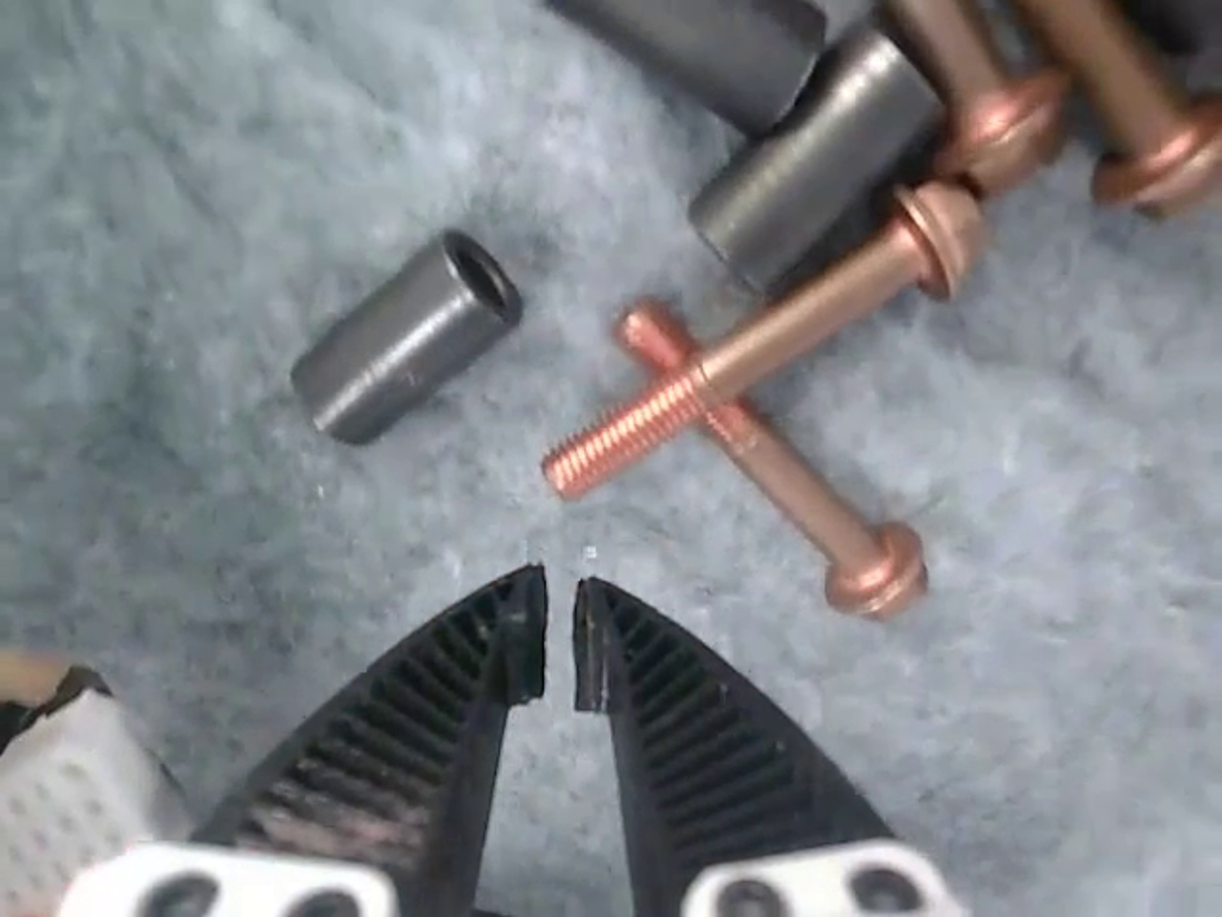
Report the longest visible dimension of the loose dark sleeve at (405, 335). Tell me briefly.
The maximum extent of the loose dark sleeve at (405, 335) is roughly 38mm.
Jaw opening for the loose dark sleeve at (405, 335)? Tell me briefly.
The physical width of the loose dark sleeve at (405, 335) comes out to 17mm.
